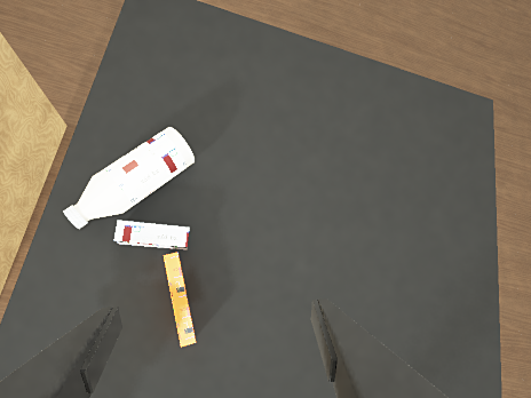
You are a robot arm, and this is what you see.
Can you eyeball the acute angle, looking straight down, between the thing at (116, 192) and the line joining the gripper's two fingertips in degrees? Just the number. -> 40
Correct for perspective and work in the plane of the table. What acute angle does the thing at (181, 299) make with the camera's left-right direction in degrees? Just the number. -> 75
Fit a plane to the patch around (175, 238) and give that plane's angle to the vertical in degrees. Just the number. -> 90
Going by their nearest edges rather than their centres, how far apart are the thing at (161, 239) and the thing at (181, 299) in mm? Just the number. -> 8
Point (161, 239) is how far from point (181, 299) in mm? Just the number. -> 82
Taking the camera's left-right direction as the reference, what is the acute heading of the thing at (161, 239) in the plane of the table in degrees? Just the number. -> 3
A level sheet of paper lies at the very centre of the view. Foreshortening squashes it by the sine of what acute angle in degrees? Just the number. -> 69
